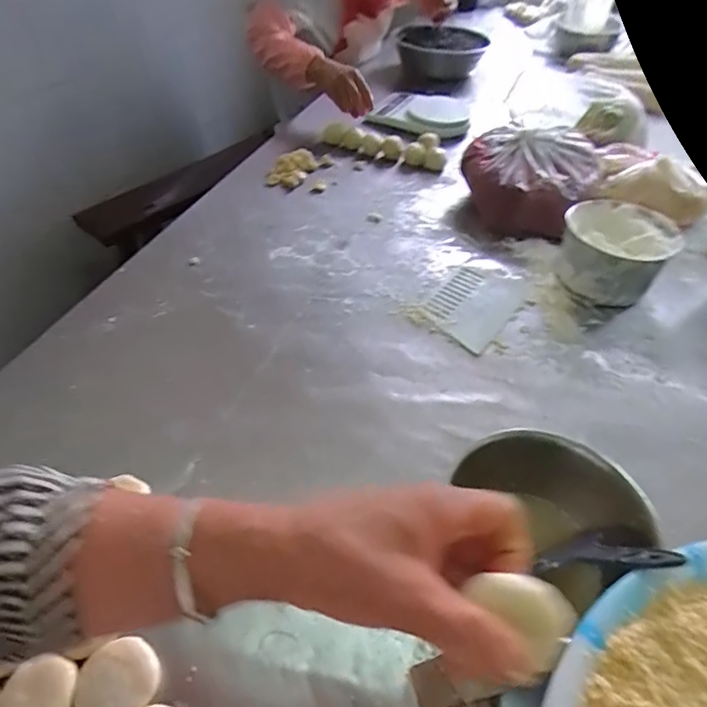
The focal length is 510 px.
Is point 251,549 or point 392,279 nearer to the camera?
point 251,549

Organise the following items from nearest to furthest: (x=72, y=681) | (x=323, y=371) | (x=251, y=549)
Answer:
1. (x=251, y=549)
2. (x=72, y=681)
3. (x=323, y=371)

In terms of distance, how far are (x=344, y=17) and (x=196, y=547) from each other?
123.2 cm

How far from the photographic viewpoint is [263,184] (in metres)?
0.918

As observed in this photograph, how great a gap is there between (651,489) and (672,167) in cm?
56.1

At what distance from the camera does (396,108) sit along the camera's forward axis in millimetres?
1105

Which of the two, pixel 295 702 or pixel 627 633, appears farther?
pixel 295 702

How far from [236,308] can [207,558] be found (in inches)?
18.91

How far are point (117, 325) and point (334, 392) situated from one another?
30.5 cm

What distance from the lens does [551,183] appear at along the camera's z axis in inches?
31.54

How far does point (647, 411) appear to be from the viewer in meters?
0.600

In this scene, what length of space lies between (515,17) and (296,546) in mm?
1795

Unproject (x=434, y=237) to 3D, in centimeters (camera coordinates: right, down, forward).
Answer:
(13.1, -18.7, 82.7)

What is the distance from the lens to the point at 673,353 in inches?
26.82

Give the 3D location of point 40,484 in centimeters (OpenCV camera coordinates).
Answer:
(-17.4, 7.3, 28.5)

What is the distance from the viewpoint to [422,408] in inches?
23.68

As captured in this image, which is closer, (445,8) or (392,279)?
(392,279)

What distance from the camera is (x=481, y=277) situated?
0.758m

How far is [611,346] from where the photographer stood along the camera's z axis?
26.56 inches

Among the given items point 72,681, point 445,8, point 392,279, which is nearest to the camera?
point 72,681

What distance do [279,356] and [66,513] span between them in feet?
1.280

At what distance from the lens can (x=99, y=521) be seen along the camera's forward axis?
0.269 metres

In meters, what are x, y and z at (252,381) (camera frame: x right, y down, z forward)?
(-0.121, 0.034, 0.613)
